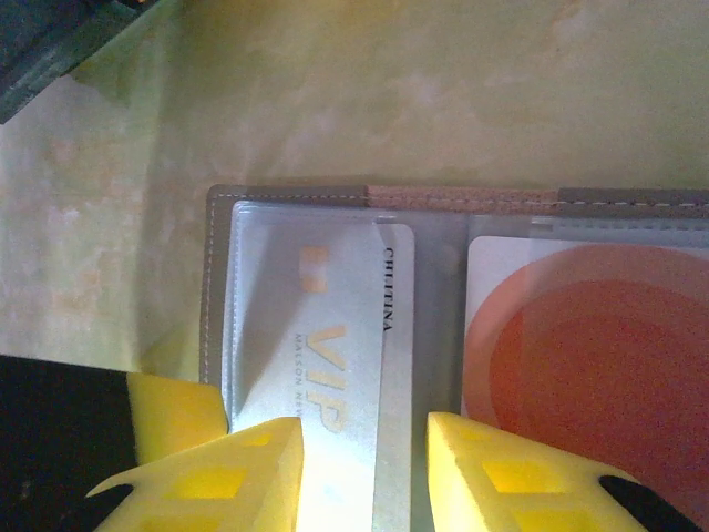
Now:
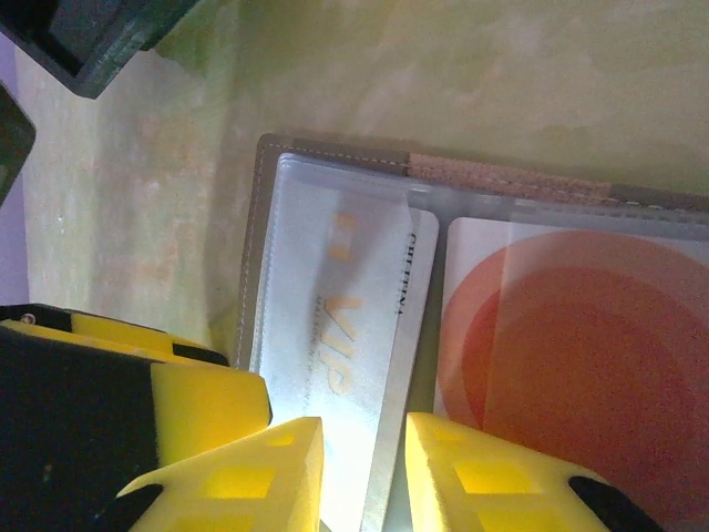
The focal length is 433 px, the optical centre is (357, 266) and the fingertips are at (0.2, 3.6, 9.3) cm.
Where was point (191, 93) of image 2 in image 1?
[112, 121]
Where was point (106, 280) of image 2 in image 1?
[14, 313]
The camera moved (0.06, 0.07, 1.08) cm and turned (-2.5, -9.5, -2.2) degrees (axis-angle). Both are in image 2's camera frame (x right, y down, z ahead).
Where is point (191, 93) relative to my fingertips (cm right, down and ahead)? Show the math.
Same point in image 1: (112, 121)
Lens distortion: small
With the camera's turn undone = (112, 121) rotated by (2.5, 9.5, 2.2) degrees = (202, 104)
Parallax in x = 202 - 191 = 11 px
Pixels from centre = 202 - 357 = -155 px
Depth = (focal length * move right - pixels from centre * move ahead) / parallax = (433 * 0.06 - (-155) * 1.08) / 11 = (25.98 - (-167.4)) / 11 = 193.38 / 11 = 17.6 cm
Right of the camera = (x - centre x) * depth / focal length = (191 - 357) * 17.6 / 433 = -6.7 cm
Down from the camera = (y - centre y) * depth / focal length = (93 - 266) * 17.6 / 433 = -7.0 cm
From the fingertips = (right, down, depth) - fingertips = (-6.7, -7.0, 17.6) - (0.2, 3.6, 9.3) = (-6.9, -10.6, 8.3) cm
If I closed now, would that point be between the fingertips? no
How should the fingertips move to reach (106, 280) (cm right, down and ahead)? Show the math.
Same point in image 1: (14, 313)
Lens distortion: small, but the point shifts too little to triangulate reliably
Estimated depth: about 27.8 cm
Right of the camera: about -16.3 cm
Down from the camera: about 0.9 cm
From the fingertips = (right, down, depth) - fingertips = (-16.3, 0.9, 27.8) - (0.2, 3.6, 9.3) = (-16.5, -2.7, 18.5) cm
If I closed now, would that point be between the fingertips? no
